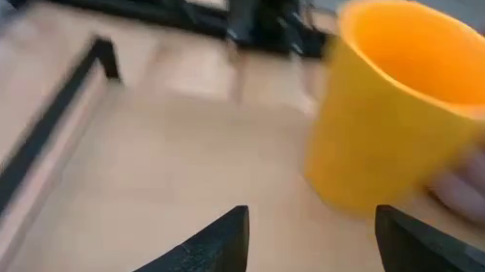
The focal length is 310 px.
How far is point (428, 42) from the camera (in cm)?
17.5
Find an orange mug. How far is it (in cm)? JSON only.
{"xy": [410, 114], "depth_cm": 12.5}
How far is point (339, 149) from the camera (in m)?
0.17
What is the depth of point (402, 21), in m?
0.17
